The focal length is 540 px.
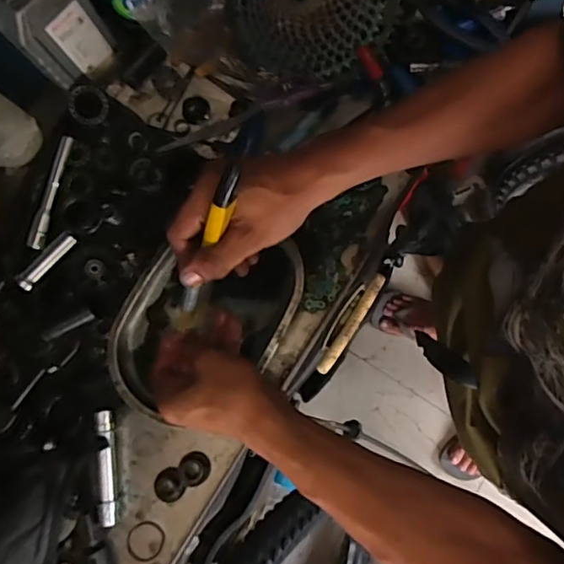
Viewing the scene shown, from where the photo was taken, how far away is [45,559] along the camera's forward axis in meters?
0.561

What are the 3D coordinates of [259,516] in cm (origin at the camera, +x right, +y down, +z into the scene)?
(-2.6, 35.2, 88.3)

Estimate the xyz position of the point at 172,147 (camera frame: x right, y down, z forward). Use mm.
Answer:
(-119, -154, 619)

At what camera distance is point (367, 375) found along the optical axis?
1.393 meters

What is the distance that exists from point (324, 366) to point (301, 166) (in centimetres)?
32.1

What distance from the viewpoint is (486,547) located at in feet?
1.205

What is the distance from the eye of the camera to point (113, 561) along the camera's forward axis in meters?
0.585

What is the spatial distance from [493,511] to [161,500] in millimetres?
327

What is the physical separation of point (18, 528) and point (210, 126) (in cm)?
43.1

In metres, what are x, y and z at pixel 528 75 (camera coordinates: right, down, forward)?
(0.182, -0.153, 0.369)

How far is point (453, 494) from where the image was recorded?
0.403m

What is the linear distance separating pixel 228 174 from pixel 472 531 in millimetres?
299

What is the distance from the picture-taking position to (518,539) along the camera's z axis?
1.228 ft

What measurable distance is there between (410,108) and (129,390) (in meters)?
0.379

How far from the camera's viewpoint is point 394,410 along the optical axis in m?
1.386

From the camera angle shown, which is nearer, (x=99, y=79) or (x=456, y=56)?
(x=456, y=56)

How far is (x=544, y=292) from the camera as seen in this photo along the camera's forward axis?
1.083ft

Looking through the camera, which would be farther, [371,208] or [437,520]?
[371,208]

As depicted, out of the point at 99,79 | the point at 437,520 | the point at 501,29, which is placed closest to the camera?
the point at 437,520

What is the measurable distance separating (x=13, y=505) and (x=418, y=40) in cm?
61.6

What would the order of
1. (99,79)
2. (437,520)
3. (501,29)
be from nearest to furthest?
(437,520) < (501,29) < (99,79)

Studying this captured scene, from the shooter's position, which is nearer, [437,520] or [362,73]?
[437,520]

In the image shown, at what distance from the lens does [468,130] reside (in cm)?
40.6
